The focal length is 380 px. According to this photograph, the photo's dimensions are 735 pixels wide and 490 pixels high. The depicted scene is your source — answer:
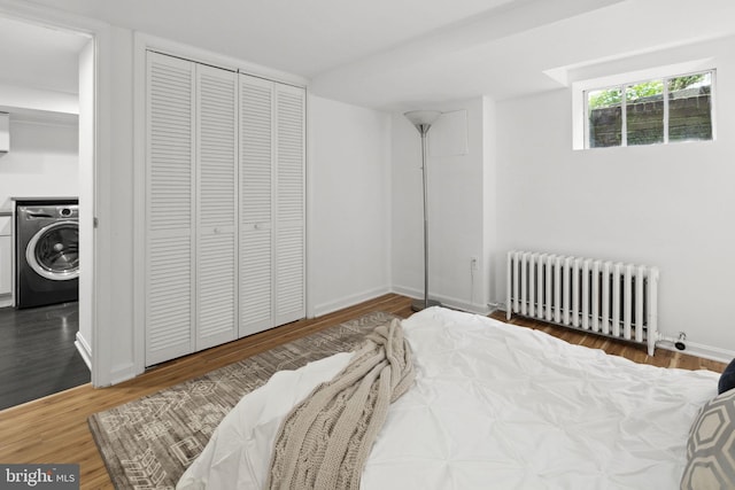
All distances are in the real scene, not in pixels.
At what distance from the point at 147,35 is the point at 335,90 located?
1.55 meters

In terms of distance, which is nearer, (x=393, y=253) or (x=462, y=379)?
(x=462, y=379)

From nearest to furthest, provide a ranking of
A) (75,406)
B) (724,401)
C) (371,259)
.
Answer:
1. (724,401)
2. (75,406)
3. (371,259)

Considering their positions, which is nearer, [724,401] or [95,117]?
[724,401]

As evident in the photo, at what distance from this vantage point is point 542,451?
111 centimetres

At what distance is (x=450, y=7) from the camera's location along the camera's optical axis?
2.39m

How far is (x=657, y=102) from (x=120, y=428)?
14.8 ft

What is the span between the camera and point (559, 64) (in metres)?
2.87

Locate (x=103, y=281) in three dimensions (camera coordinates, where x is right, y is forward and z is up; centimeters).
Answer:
(-179, 261, -25)

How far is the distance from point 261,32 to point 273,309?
7.58 feet

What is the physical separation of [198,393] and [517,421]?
2026mm

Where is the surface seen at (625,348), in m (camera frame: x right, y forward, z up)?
(2.12, 3.17, -0.85)

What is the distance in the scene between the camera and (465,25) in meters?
2.60

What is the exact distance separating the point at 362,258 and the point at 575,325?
231 cm

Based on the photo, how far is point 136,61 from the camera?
8.75 ft

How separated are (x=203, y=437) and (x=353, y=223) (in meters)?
2.80

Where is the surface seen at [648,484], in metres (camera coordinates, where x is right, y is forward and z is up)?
(0.71, 0.97, -0.61)

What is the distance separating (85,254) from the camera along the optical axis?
2830mm

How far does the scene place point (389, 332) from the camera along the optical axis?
1.92 m

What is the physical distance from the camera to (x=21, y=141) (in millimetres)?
4594

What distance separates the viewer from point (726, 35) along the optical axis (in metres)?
2.70

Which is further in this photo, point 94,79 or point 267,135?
point 267,135

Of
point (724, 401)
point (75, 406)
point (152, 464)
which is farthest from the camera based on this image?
point (75, 406)
